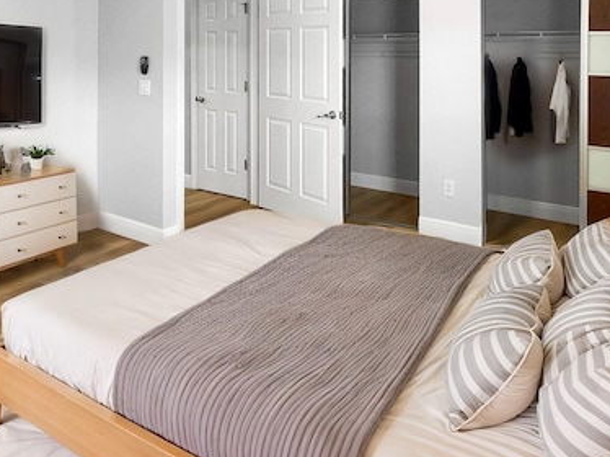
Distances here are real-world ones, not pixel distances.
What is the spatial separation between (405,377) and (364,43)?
17.0 feet

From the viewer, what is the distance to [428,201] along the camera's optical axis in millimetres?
4947

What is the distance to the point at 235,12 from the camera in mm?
5920

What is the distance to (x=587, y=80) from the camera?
4.12 metres

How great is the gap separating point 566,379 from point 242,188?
16.2 ft

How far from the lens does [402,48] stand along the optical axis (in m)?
6.15

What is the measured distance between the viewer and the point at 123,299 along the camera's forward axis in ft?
7.15

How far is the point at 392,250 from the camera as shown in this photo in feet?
9.17

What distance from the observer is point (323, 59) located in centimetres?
489

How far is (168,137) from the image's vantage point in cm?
456

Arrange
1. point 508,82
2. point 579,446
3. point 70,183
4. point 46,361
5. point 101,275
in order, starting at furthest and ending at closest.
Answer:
point 508,82 → point 70,183 → point 101,275 → point 46,361 → point 579,446

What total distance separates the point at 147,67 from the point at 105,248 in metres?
1.41

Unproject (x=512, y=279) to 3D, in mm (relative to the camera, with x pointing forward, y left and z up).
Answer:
(2108, -686, -169)

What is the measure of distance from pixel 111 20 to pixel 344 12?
6.02 ft

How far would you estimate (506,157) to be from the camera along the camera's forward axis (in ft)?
18.9

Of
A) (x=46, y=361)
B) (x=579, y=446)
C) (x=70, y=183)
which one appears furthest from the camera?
(x=70, y=183)

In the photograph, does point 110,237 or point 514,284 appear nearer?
point 514,284

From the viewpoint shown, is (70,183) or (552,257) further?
(70,183)

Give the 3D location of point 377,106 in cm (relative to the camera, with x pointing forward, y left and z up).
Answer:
(644, -74, 126)

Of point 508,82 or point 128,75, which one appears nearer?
point 128,75

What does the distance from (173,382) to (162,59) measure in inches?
128

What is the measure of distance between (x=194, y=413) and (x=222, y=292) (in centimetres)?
67

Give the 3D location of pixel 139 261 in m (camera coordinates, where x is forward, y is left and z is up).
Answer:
(2.57, 0.70, -0.14)
